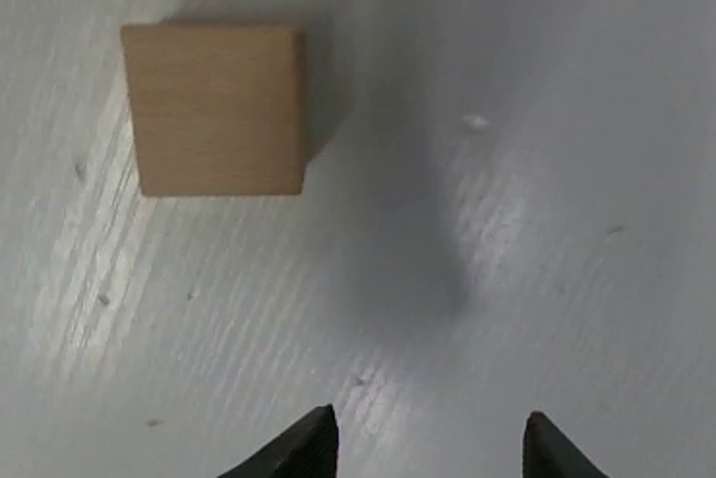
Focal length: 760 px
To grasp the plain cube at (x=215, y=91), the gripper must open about 1.2 in.
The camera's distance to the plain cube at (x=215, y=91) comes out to 5.3 in.
